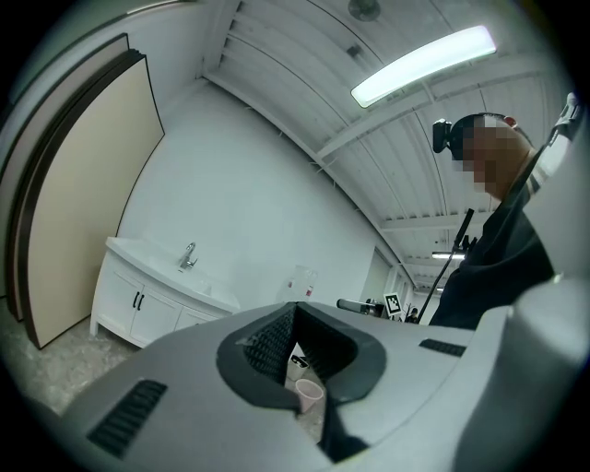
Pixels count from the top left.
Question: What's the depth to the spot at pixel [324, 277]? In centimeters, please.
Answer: 202.9 cm

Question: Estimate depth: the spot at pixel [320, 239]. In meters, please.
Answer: 2.000 m

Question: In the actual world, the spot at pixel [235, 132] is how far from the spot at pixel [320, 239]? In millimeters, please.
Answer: 1810 mm

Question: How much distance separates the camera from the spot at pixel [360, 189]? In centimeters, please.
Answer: 222.2 cm

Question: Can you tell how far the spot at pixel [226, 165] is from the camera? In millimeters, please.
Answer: 1340 mm

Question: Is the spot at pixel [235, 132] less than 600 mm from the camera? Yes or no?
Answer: no

